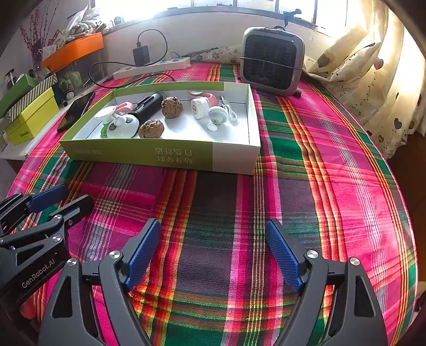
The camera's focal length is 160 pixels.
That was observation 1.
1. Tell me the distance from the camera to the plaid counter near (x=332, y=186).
14.1 cm
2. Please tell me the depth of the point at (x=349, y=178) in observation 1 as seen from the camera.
14.8 cm
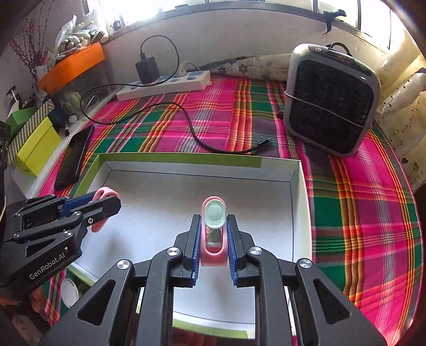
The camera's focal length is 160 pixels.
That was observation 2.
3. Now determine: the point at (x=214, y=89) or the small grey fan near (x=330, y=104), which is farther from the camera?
The point at (x=214, y=89)
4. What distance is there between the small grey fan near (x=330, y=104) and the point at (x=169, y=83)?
32.1 cm
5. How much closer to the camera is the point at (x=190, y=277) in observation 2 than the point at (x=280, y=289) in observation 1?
2.6 cm
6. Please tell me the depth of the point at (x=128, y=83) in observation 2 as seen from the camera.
45.7 cm
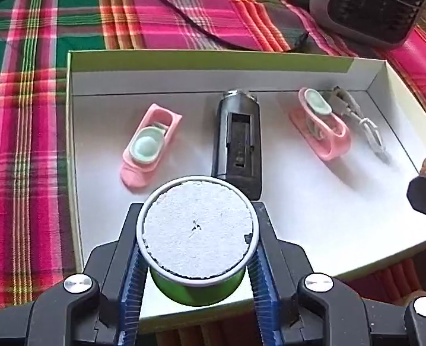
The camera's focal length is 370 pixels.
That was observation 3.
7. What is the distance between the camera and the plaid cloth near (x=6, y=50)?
21.8 cm
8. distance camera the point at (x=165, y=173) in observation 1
15.2 cm
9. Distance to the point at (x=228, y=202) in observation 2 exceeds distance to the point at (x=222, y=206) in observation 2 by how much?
4.5 cm
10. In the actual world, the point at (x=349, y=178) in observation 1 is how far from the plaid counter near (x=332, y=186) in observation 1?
4.0 cm
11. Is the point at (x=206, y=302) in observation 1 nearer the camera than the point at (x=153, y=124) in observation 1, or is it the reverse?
The point at (x=206, y=302) in observation 1
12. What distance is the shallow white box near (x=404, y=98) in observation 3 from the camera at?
25.3 cm
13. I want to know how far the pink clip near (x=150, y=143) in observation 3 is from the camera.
17.8 cm
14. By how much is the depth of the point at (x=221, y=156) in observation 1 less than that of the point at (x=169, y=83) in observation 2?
18.4 cm
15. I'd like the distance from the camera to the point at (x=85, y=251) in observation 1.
10.1 cm
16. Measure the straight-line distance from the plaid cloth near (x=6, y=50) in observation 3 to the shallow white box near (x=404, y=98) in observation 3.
29.9 cm
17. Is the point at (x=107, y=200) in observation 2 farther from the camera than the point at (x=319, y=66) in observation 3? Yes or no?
No
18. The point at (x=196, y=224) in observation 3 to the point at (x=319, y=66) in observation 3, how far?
19.2 cm
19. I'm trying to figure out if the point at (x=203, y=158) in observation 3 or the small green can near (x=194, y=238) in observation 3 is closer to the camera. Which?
The small green can near (x=194, y=238) in observation 3
